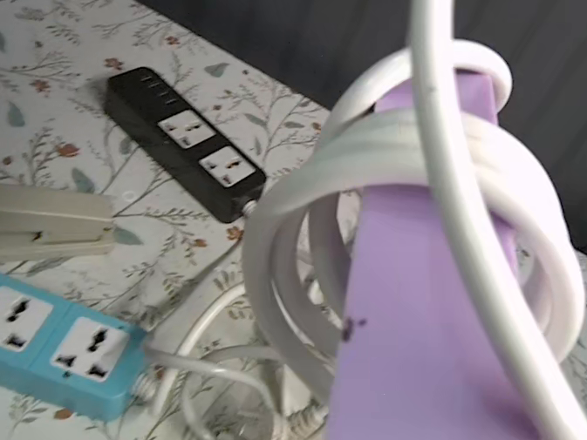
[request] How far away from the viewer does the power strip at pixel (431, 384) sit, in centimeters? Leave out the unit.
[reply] 8.4
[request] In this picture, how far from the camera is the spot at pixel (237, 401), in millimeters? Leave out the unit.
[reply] 445
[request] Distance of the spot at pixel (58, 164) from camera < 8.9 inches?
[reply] no
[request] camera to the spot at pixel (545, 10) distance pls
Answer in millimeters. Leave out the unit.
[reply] 539
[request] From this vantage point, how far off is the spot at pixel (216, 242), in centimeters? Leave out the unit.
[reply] 52.3
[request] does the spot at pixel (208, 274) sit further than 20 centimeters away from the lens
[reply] yes
